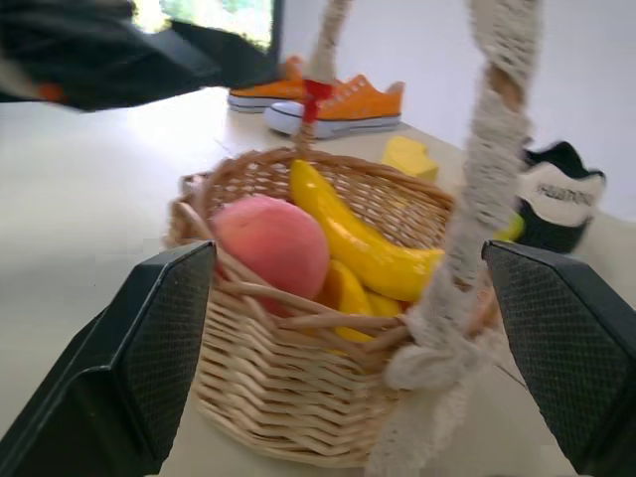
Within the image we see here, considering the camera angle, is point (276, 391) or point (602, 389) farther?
point (276, 391)

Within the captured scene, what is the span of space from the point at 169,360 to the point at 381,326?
0.09m

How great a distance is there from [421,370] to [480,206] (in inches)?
2.43

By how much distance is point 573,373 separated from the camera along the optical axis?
0.220 feet

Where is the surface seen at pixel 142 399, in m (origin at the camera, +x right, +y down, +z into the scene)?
(-0.026, 0.025, 0.061)

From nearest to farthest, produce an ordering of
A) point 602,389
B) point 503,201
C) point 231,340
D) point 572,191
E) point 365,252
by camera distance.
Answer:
point 602,389 < point 503,201 < point 231,340 < point 365,252 < point 572,191

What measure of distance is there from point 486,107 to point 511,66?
12 mm

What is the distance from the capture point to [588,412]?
6.4 cm

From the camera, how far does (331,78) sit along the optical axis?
10.70 inches

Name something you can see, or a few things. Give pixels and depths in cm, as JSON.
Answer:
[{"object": "round pink peach", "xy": [273, 243], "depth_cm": 17.7}, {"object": "tall arched handle", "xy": [467, 198], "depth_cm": 11.8}]

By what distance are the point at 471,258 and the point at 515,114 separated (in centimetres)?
4.4

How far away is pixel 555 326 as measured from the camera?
0.07 metres

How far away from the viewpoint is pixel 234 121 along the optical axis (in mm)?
675

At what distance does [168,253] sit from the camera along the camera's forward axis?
3.32 inches

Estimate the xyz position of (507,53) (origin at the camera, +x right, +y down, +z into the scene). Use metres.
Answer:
(0.055, -0.052, 0.108)

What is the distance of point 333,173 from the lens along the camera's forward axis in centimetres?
30.7

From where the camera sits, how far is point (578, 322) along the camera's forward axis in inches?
2.60

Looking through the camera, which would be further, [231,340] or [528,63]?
[231,340]
